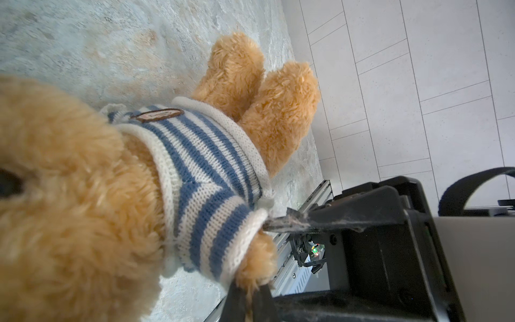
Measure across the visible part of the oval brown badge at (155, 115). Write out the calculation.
Real size ≈ 3.2 cm
Edges: (135, 119), (183, 111)
Apparent size = √((183 − 135)² + (119 − 111)²) = 49 px
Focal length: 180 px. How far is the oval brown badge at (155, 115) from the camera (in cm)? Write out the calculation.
Depth = focal length × real size ÷ apparent size = 180 × 3.2 ÷ 49 = 11.8 cm
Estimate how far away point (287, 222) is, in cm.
9.7
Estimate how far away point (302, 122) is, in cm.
15.2
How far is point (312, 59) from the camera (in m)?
0.662
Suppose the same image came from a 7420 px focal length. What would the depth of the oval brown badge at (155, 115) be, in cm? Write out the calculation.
Depth = focal length × real size ÷ apparent size = 7420 × 3.2 ÷ 49 = 484.6 cm
